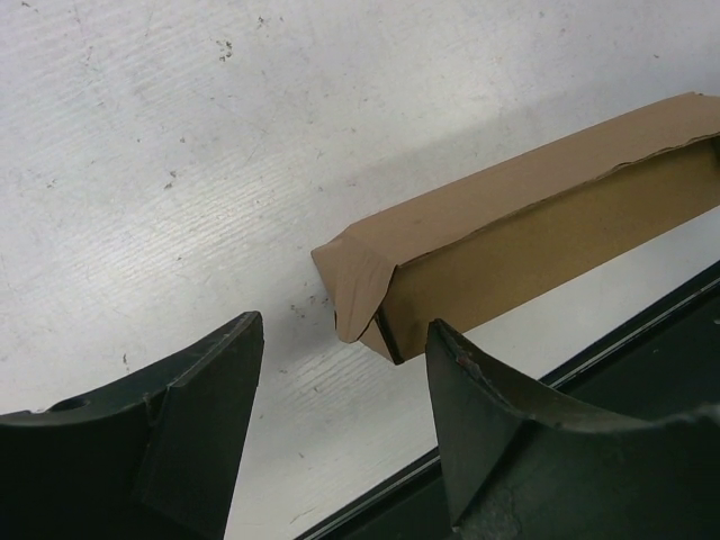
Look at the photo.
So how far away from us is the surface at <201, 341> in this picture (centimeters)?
The camera is 11.6 cm from the surface at <201, 341>.
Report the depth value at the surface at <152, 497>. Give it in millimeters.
Somewhere near 75 mm.
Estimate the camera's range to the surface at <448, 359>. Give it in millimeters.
The surface at <448, 359> sits about 113 mm away.
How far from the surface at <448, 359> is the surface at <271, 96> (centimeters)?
approx 19.8 cm
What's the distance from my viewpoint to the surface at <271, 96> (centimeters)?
Around 25.0 cm.
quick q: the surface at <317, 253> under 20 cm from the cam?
No
